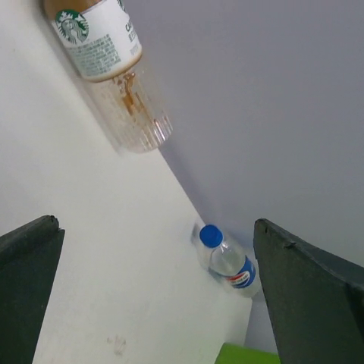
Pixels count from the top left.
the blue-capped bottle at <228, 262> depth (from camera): 50 centimeters
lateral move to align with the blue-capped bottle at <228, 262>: Right: 10 centimeters
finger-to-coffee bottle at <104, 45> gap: 14 centimeters
